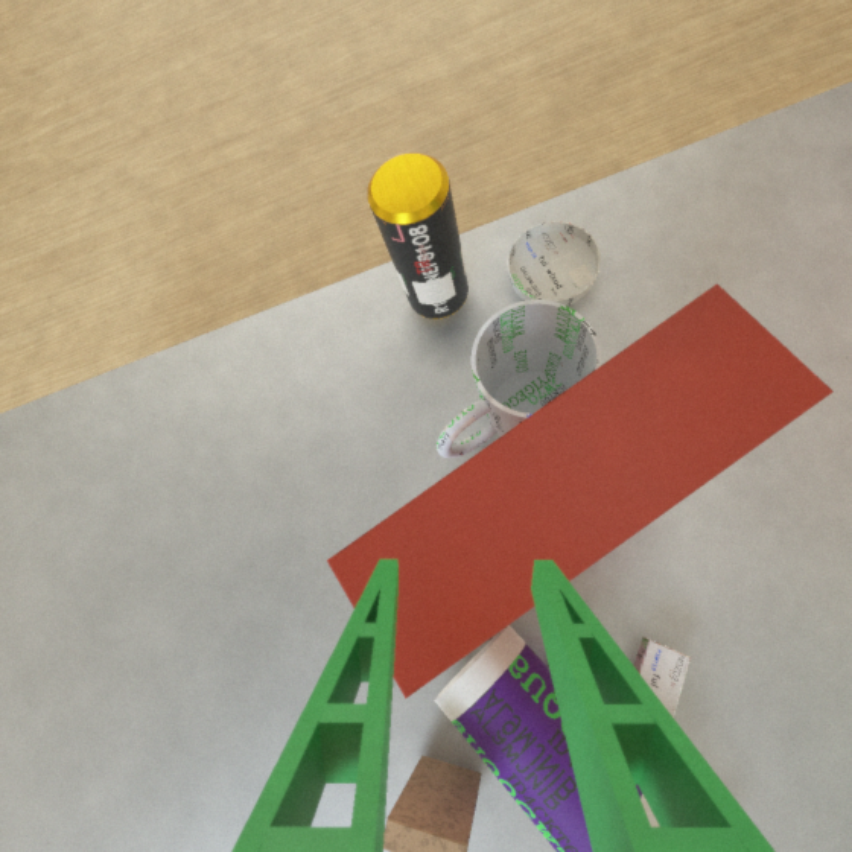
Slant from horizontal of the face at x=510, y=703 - 11 deg
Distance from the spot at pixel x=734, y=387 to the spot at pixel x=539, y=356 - 22.4 cm
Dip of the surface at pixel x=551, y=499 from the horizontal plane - 0 deg
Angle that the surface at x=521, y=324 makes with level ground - 89 deg
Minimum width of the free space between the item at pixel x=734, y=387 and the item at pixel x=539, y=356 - 1.7 cm
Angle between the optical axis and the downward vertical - 19 deg
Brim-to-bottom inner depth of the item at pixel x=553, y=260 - 1.1 cm
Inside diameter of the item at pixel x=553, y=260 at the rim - 7.2 cm
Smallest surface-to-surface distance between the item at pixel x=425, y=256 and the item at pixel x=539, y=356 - 6.7 cm
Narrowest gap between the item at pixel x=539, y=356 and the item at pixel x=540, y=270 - 5.2 cm
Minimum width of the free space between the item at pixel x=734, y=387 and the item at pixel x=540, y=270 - 11.6 cm
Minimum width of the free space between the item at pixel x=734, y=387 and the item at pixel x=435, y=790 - 8.6 cm
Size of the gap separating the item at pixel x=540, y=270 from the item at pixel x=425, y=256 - 3.4 cm
